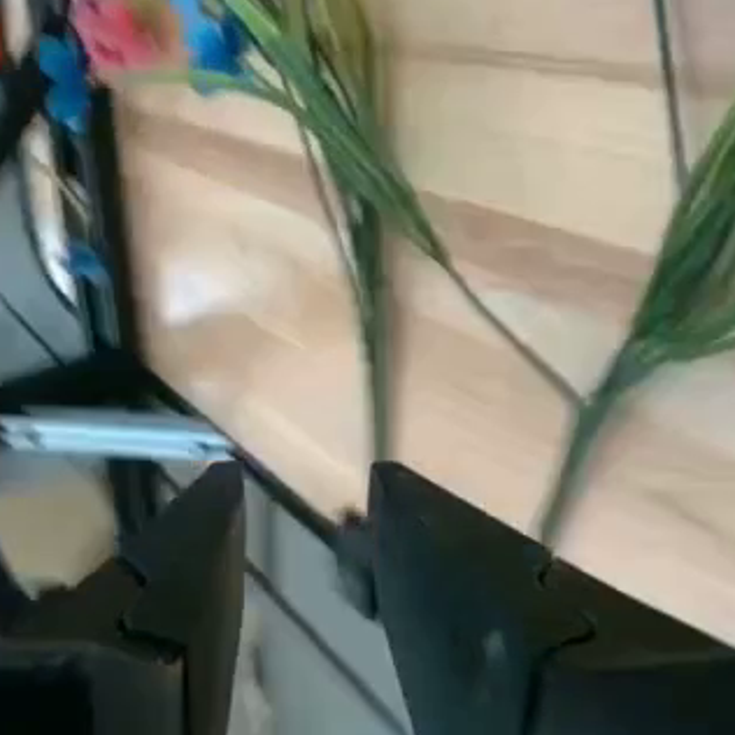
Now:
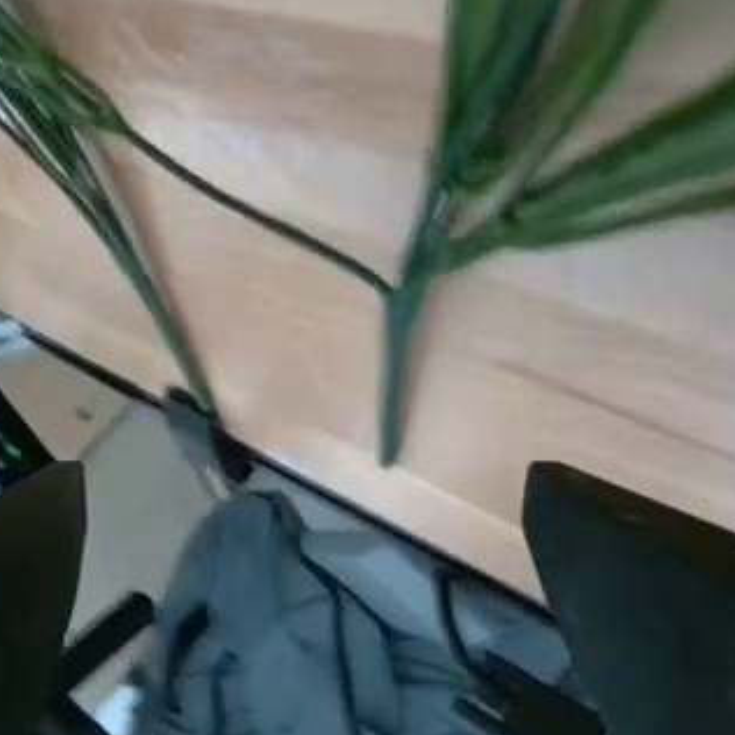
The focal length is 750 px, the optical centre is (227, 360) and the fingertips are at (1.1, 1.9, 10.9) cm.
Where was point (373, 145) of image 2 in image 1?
[596, 315]
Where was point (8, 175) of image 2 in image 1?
[302, 310]
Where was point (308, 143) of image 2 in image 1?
[551, 308]
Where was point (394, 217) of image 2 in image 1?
[595, 364]
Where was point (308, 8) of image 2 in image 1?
[583, 227]
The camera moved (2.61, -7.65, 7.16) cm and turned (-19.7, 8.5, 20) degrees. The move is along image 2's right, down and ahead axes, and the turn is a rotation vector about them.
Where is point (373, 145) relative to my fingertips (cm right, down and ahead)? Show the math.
Match in image 1: (596, 315)
Lens distortion: small
With the camera's turn undone = (596, 315) rotated by (19.7, -8.5, -20) degrees = (415, -60)
Disparity in y = -60 − 145 = -205 px
Pixels from centre = -60 − 360 = -420 px
Depth = (focal length × move down − pixels from centre × move ahead) / disparity = (750 × (-7.65) − (-420) × 7.16) / (-205) = (-5737.5 − (-3007.2)) / (-205) = -2730.3 / (-205) = 13.3 cm
Right of the camera = (x − centre x) × depth / focal length = (373 − 227) × 13.3 / 750 = 2.6 cm
Down from the camera = (y − centre y) × depth / focal length = (145 − 360) × 13.3 / 750 = -3.8 cm
Offset = (right, down, depth) − fingertips = (2.6, -3.8, 13.3) − (1.1, 1.9, 10.9) = (1.5, -5.7, 2.4) cm
Is that point where the fingertips would close? no
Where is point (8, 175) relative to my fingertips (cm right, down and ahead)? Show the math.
Match in image 1: (302, 310)
Lens distortion: small
With the camera's turn undone = (302, 310) rotated by (19.7, -8.5, -20) degrees = (122, 34)
Disparity in y = 34 − 175 = -141 px
Pixels from centre = 34 − 360 = -326 px
Depth = (focal length × move down − pixels from centre × move ahead) / disparity = (750 × (-7.65) − (-326) × 7.16) / (-141) = (-5737.5 − (-2334.16)) / (-141) = -3403.34 / (-141) = 24.1 cm
Right of the camera = (x − centre x) × depth / focal length = (8 − 227) × 24.1 / 750 = -7.0 cm
Down from the camera = (y − centre y) × depth / focal length = (175 − 360) × 24.1 / 750 = -5.9 cm
Offset = (right, down, depth) − fingertips = (-7.0, -5.9, 24.1) − (1.1, 1.9, 10.9) = (-8.1, -7.8, 13.2) cm
Is that point where the fingertips would close? no
